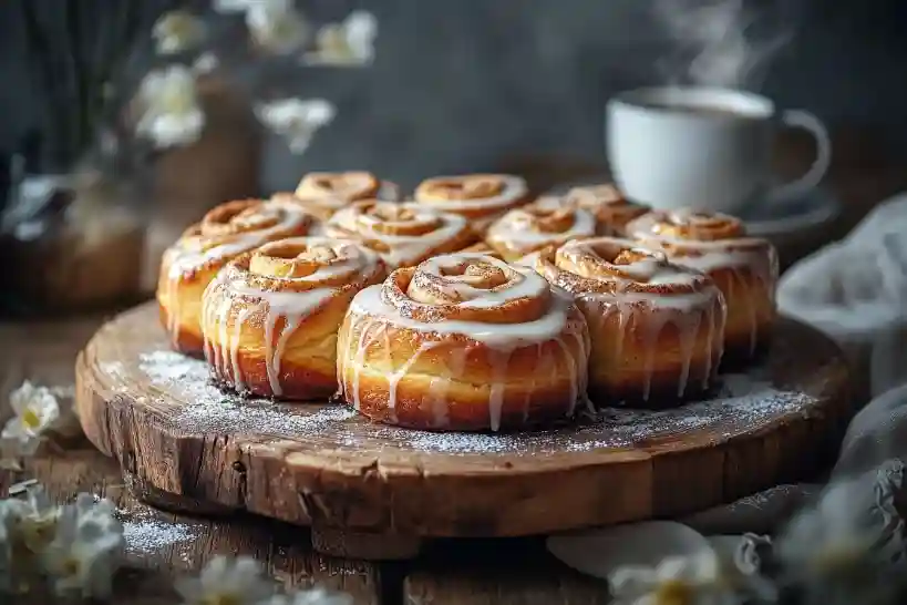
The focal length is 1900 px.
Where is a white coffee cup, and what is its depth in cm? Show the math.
Pixel: (704, 147)
Endpoints: (607, 141), (831, 154)
Span in pixels = sqrt((831 - 607)^2 + (154 - 141)^2) = 224 px
True span: about 12.1 cm
Distance from the camera = focal length * true span / span in pixels = 1900 * 12.1 / 224 = 102.6 cm
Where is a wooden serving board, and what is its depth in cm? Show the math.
Pixel: (447, 469)
Endpoints: (88, 436), (835, 447)
Span in pixels = sqrt((835 - 88)^2 + (447 - 436)^2) = 747 px
True span: about 28.1 cm
Distance from the camera = focal length * true span / span in pixels = 1900 * 28.1 / 747 = 71.5 cm
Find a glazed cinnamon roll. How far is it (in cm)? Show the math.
Pixel: (464, 347)
Endpoints: (338, 347), (588, 349)
Span in pixels = sqrt((588 - 338)^2 + (349 - 347)^2) = 250 px
True span: about 9.5 cm
Distance from the camera = focal length * true span / span in pixels = 1900 * 9.5 / 250 = 72.2 cm
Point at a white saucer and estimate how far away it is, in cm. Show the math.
Pixel: (792, 215)
Endpoints: (746, 225), (839, 204)
Span in pixels = sqrt((839 - 746)^2 + (225 - 204)^2) = 95 px
True span: about 5.1 cm
Distance from the camera = focal length * true span / span in pixels = 1900 * 5.1 / 95 = 102.0 cm
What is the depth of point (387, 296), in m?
0.740
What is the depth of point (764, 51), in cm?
122.7
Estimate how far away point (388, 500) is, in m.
0.688
